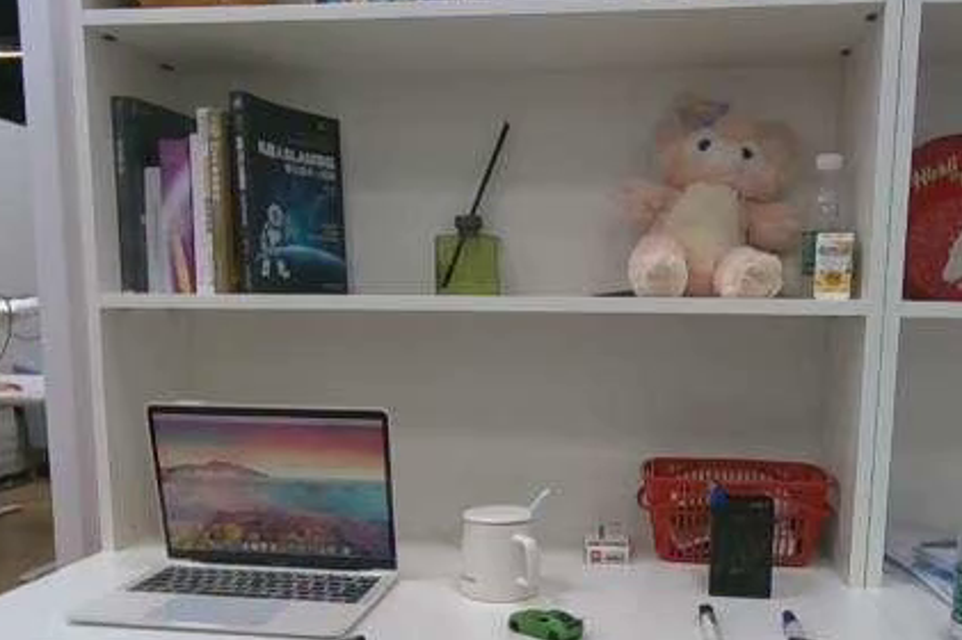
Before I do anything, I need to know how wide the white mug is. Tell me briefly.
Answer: About 89 millimeters across.
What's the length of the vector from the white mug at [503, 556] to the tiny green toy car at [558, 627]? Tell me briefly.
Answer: Straight line: 144 millimeters.
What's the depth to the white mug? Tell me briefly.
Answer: Approximately 1007 millimeters.
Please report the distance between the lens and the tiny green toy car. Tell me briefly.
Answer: Approximately 888 millimeters.
